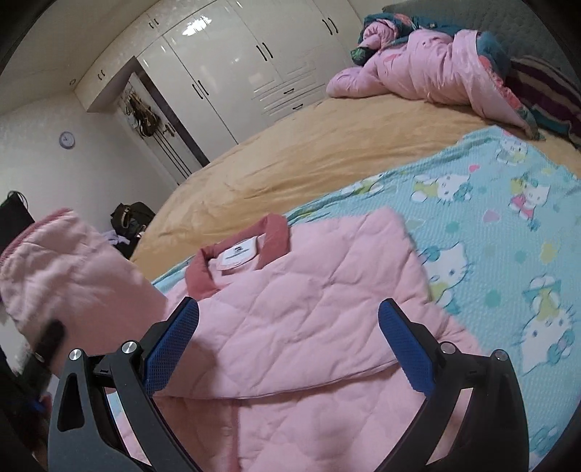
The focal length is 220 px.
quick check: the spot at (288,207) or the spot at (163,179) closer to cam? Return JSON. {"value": "spot at (288,207)"}
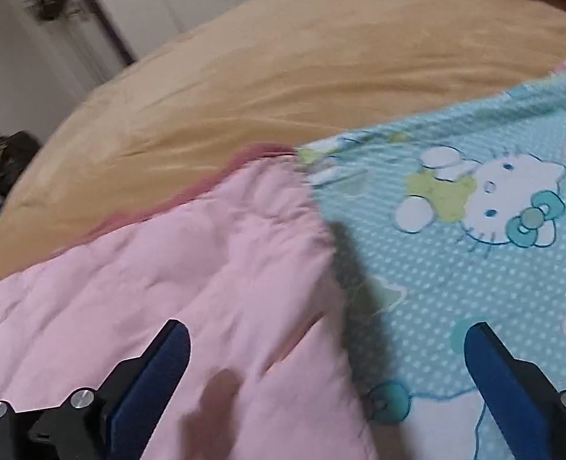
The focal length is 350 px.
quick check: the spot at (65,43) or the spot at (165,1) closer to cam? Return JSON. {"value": "spot at (165,1)"}
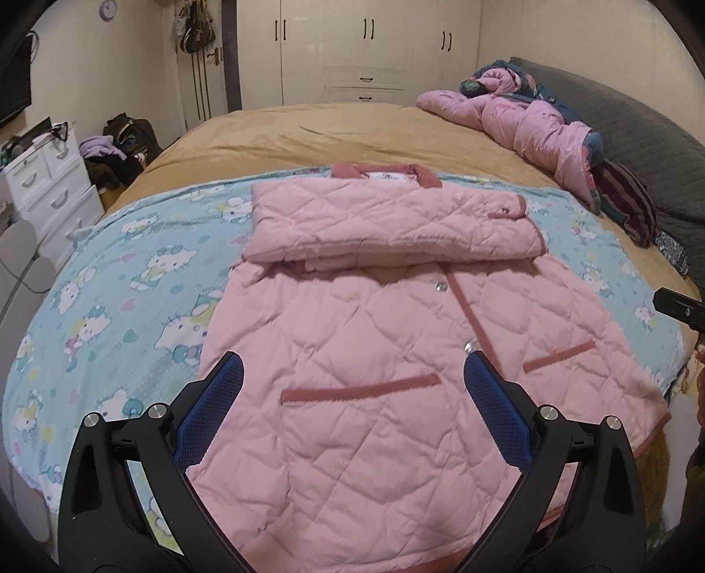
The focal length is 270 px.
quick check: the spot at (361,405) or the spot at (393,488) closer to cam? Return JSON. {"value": "spot at (393,488)"}
